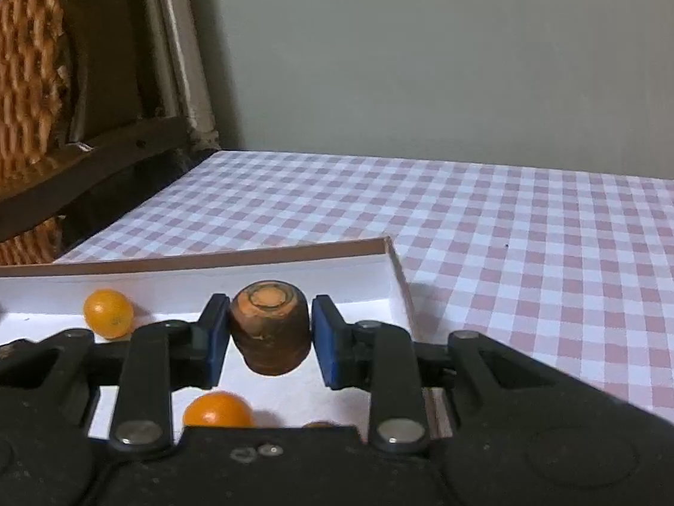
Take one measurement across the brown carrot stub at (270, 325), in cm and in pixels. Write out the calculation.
Actual span ~ 3.2 cm
Opposite edges: (266, 280), (275, 376)
Apparent span = sqrt((275 - 266)**2 + (376 - 280)**2) = 96 px
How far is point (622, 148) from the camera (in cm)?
36.3
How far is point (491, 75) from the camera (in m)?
0.43
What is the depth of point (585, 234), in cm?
28.5
